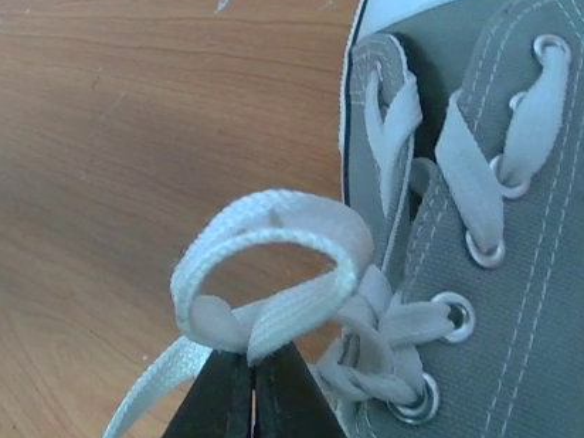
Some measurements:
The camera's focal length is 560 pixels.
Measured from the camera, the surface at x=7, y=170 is 34.4 cm away.
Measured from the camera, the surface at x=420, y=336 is 11.6 cm away.
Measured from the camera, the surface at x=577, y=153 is 12.5 cm away.
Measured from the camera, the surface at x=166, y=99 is 27.1 cm away.
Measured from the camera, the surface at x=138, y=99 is 28.4 cm away.
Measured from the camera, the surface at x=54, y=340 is 27.9 cm away.
